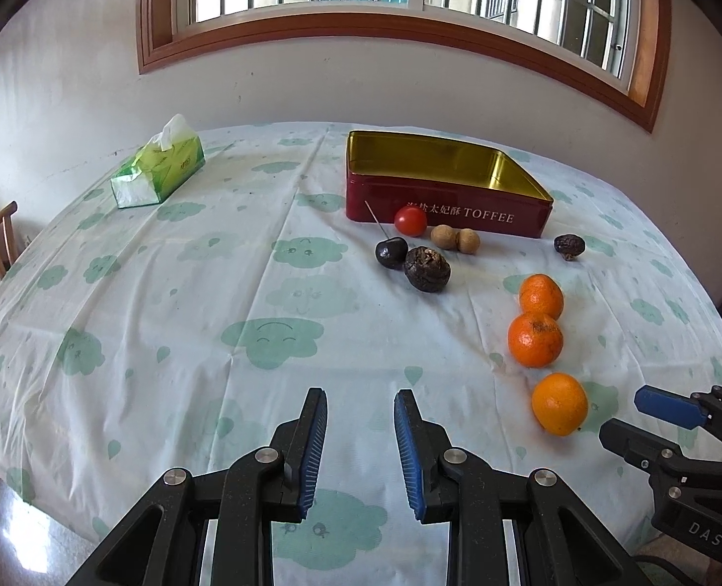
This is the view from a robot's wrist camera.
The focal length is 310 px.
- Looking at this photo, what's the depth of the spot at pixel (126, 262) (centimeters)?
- 25.1 centimeters.
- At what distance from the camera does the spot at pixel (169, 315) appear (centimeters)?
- 20.7 centimeters.
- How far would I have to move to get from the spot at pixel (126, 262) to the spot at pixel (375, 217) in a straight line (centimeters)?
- 26.7 centimeters.
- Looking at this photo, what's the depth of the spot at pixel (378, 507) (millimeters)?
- 126 millimeters.
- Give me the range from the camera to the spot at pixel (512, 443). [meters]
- 0.151 meters.
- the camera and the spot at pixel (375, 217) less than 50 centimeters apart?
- Yes.
